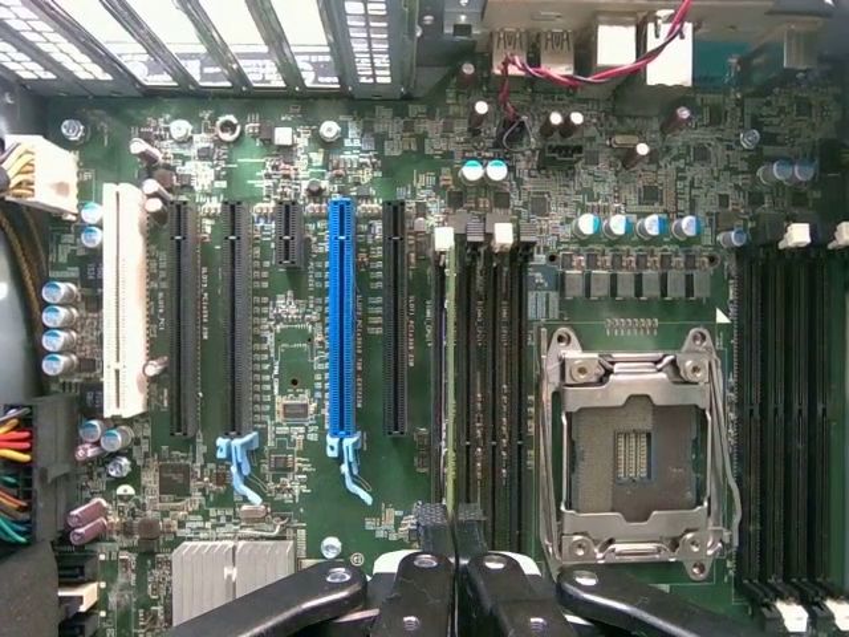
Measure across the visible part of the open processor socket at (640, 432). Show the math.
True span ≈ 8.5 cm
Edge pixels: (639, 560), (641, 351)
Apparent span = √((641 − 639)² + (560 − 351)²) = 209 px
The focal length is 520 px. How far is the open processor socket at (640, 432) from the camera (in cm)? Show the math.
Depth = focal length × true span ÷ apparent span = 520 × 8.5 ÷ 209 = 21.1 cm
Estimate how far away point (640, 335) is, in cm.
21.4
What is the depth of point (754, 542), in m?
0.213
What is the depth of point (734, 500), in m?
0.211
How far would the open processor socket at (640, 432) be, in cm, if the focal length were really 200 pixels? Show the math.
Depth = focal length × true span ÷ apparent span = 200 × 8.5 ÷ 209 = 8.1 cm
